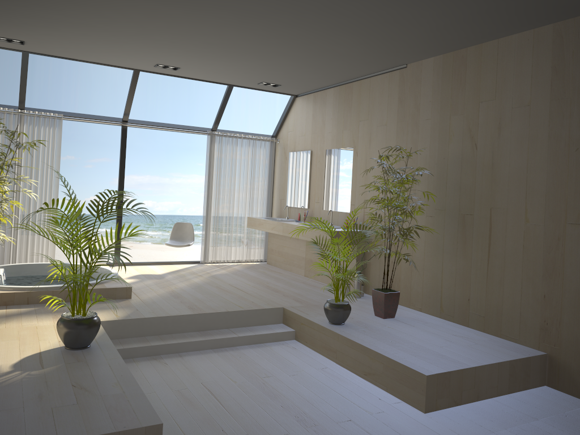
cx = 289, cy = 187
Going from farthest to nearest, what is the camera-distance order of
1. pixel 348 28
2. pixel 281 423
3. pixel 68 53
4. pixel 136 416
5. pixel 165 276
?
pixel 165 276, pixel 68 53, pixel 348 28, pixel 281 423, pixel 136 416

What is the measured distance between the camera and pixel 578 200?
3.98 metres

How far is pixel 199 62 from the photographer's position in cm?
618

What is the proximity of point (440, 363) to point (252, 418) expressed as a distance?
1458mm

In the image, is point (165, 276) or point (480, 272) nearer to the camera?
point (480, 272)

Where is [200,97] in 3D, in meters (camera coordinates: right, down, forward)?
(-3.22, -3.22, 17.99)

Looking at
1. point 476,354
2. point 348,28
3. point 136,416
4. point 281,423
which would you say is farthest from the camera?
point 348,28

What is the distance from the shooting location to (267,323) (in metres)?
5.18

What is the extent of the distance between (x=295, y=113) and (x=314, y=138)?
0.73 m

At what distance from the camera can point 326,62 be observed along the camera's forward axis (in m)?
5.89

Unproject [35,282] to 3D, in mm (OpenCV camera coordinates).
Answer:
(-2913, 1093, 5738)

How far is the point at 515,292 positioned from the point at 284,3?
3.18 m

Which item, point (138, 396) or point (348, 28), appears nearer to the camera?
point (138, 396)

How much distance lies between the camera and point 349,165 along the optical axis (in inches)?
262

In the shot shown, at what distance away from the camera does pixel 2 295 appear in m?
4.71

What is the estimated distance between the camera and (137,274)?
673 cm

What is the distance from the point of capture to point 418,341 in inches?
168

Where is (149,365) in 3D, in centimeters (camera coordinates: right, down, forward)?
(-115, 146, 410)

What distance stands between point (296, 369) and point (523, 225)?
7.63 ft

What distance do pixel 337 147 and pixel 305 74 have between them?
3.60ft

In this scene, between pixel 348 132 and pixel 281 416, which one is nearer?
pixel 281 416

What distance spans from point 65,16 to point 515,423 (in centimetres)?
502

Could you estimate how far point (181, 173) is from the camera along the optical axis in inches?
703
